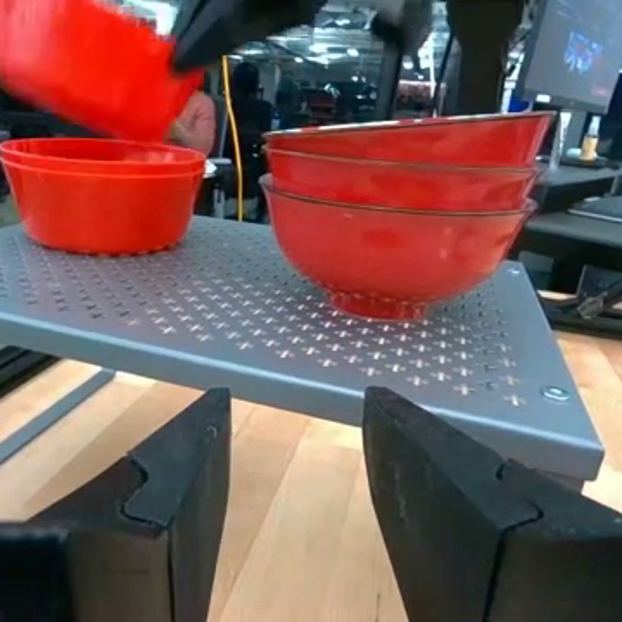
Is the plain red bowl at <393, 260> positioned on the left of my jaws?
A) No B) Yes
A
To put the glossy red bowl at <78, 54> where the plain red bowl at <393, 260> is, should it go right or left in the photo?
A) right B) left
A
Pick down or up: on screen, which way is the glossy red bowl at <78, 54> from the plain red bowl at <393, 260>?
A) down B) up
B
